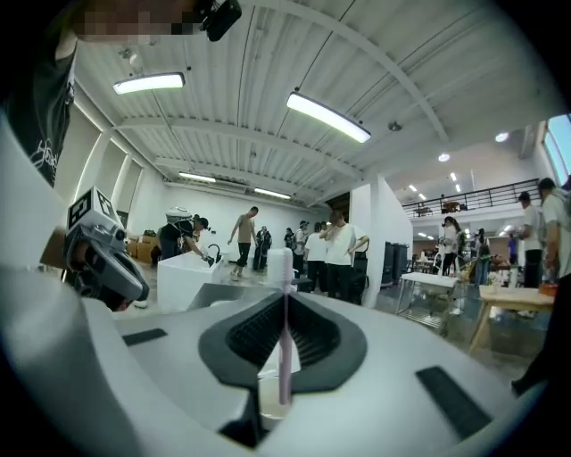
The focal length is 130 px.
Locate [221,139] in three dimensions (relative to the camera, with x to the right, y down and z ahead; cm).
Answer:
(-126.4, -169.8, 223.2)

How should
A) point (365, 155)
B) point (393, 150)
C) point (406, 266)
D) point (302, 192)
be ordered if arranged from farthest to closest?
point (302, 192), point (406, 266), point (365, 155), point (393, 150)

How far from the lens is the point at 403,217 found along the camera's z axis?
3653mm

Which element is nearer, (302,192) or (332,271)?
(332,271)

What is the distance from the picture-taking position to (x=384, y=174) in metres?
2.15

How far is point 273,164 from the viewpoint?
302.3cm

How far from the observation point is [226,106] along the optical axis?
1.47m

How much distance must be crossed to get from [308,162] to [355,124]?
1.52m

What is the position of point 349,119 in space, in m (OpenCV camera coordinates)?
(0.738, -1.248, 1.240)

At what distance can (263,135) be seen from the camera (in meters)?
2.01

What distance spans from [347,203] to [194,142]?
4.25 m

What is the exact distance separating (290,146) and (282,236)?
3.00 m

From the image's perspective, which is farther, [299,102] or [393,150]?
[393,150]

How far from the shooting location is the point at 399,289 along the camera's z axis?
6.817 feet

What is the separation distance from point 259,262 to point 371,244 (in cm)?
321.6

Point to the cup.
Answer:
(268,385)

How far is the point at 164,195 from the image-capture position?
11.685ft

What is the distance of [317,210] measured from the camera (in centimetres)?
488.0

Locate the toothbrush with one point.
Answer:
(284,356)
